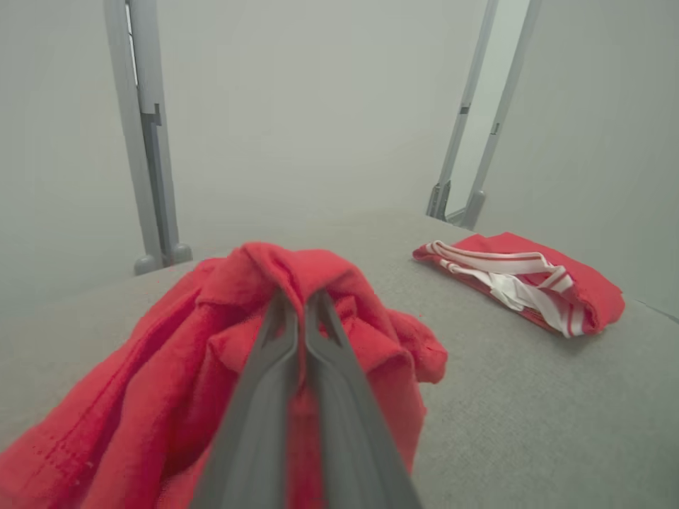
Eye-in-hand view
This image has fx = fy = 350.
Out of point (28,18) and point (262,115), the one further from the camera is point (262,115).
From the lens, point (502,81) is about 113.9 cm away.
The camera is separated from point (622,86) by 89.7 cm.
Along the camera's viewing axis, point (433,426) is 23.9 cm out.
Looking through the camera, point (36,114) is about 43.9 cm away.
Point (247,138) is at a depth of 70.2 cm.
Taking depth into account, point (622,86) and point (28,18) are 119.5 cm apart.
